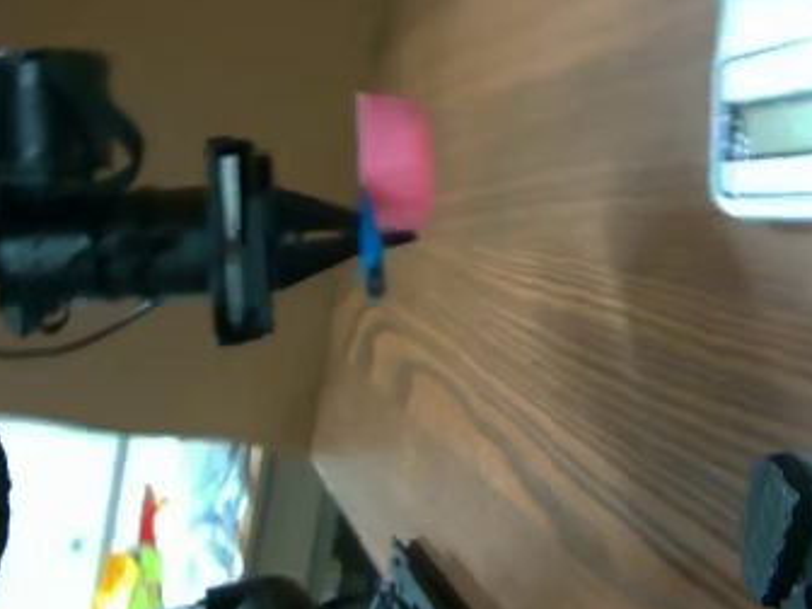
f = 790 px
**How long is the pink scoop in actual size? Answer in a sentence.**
My estimate is 6.8cm.

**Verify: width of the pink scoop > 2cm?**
Yep.

